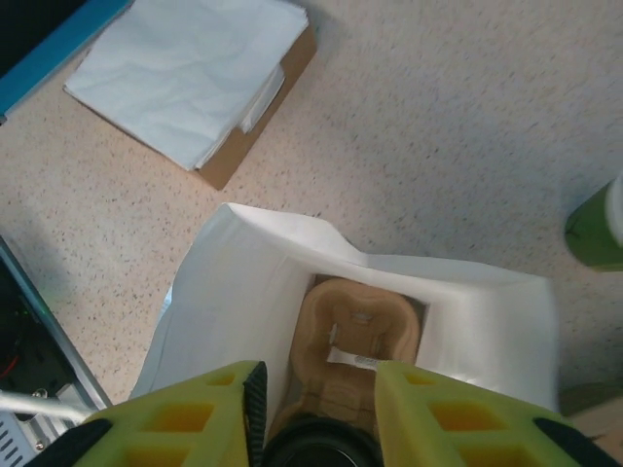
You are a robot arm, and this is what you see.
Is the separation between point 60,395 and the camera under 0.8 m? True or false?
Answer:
true
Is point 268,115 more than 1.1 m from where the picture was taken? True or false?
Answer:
false
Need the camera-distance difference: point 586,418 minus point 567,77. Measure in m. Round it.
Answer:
Just about -0.14 m.
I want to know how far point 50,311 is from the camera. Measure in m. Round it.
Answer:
I'd say 0.43 m.
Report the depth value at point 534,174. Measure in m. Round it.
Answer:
0.38 m.
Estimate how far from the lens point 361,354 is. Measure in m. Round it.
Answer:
I'd say 0.36 m.
